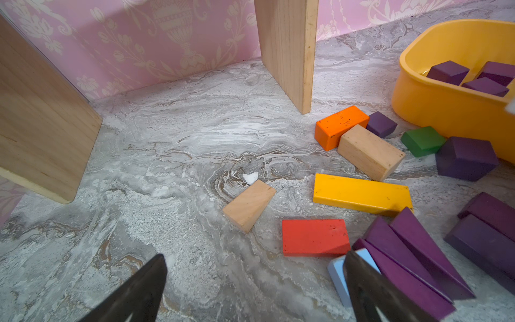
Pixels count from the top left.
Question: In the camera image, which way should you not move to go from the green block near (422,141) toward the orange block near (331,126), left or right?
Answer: right

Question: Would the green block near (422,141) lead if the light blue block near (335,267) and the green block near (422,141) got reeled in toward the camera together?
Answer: no

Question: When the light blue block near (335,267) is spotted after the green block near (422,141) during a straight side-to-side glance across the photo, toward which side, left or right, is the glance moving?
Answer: left

